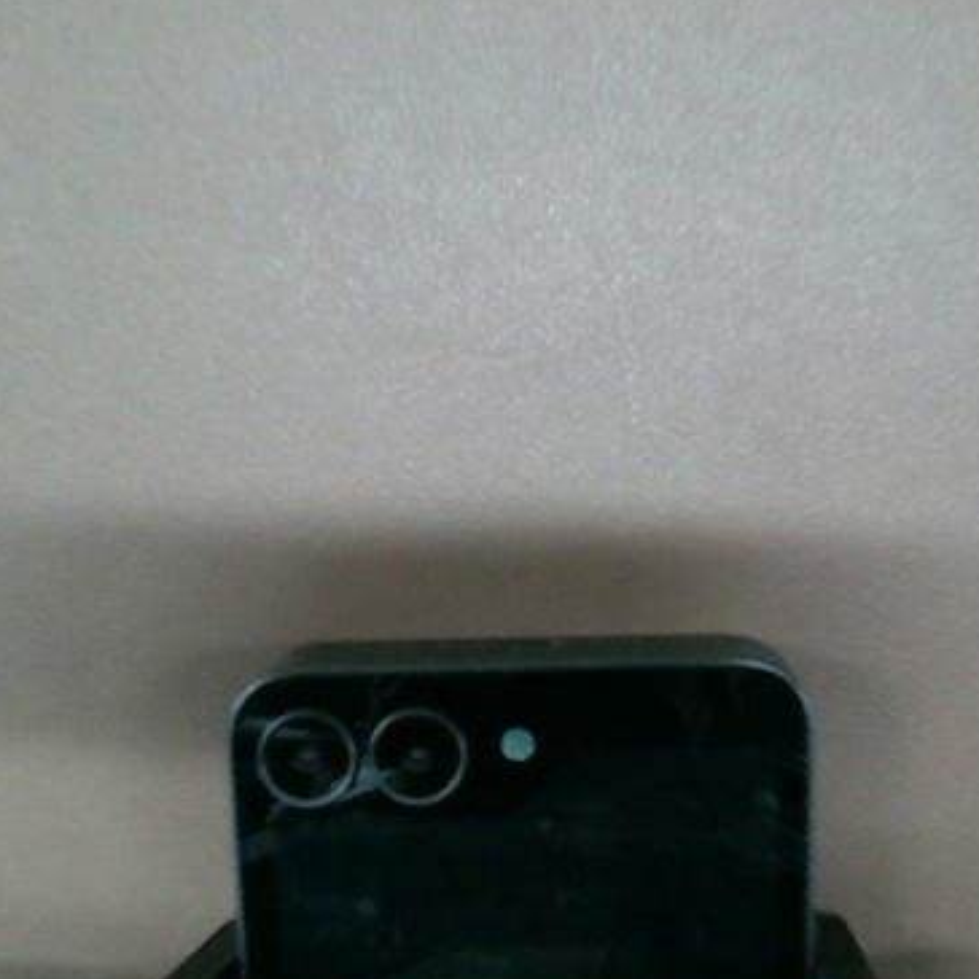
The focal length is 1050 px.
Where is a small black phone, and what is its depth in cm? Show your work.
Position in the image: (525, 853)
Edges: (240, 913), (810, 913)
Apparent size = 810 - 240 = 570 px
Real size ~ 6.8 cm
Depth = focal length * real size / apparent size = 1050 * 6.8 / 570 = 12.5 cm
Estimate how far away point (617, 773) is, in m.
0.122
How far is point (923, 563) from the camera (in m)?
0.135
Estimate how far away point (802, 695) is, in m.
0.121
